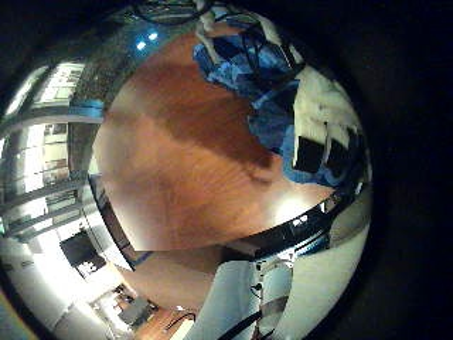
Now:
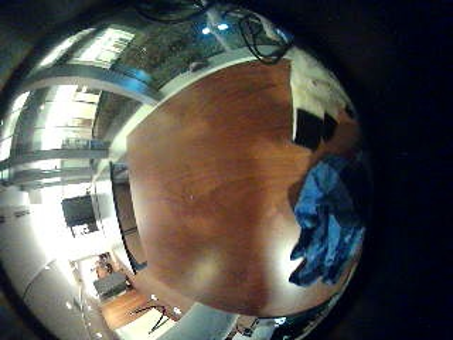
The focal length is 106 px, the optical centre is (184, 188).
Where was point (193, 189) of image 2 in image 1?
[124, 147]
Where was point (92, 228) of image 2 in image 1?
[98, 265]
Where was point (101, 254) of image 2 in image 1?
[116, 287]
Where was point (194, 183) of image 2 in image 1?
[124, 143]
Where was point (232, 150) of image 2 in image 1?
[132, 117]
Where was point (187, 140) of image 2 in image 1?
[117, 126]
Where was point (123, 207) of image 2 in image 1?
[117, 229]
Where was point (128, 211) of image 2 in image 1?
[123, 232]
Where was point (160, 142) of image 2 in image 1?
[108, 136]
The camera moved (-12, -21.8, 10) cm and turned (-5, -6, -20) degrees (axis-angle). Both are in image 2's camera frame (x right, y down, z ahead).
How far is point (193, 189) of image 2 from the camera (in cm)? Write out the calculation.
Same point in image 1: (124, 147)
Lens distortion: too large to triangulate
Depth ≈ 20.7 cm
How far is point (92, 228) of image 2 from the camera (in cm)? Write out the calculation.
Same point in image 1: (98, 265)
Lens distortion: too large to triangulate
Depth ≈ 379.6 cm
